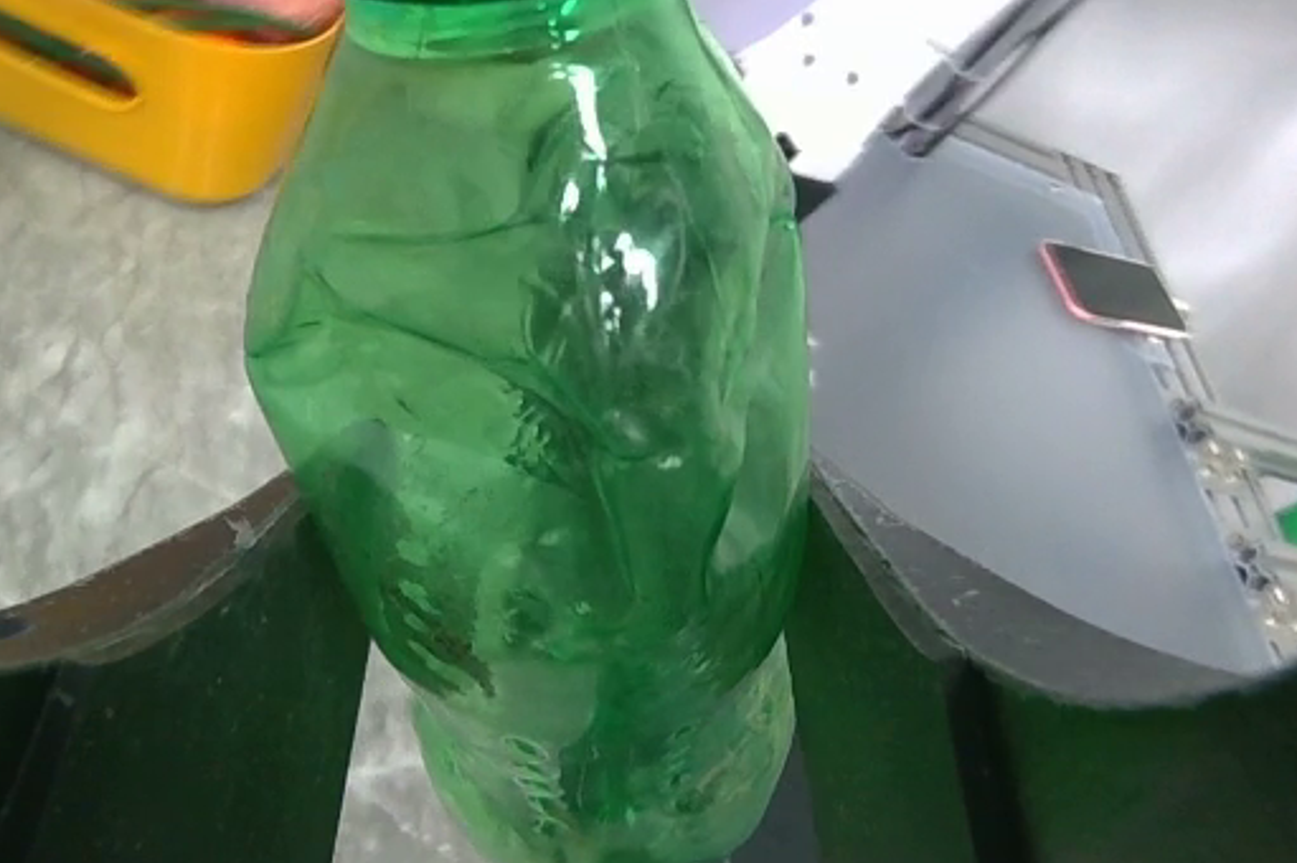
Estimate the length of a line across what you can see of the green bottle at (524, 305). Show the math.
Physical span ≈ 5.4 cm
Opposite edges: (249, 306), (803, 304)
Apparent span = √((803 - 249)² + (306 - 304)²) = 554 px
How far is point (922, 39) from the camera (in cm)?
42.0
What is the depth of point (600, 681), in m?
0.100
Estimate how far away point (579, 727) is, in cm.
10.5
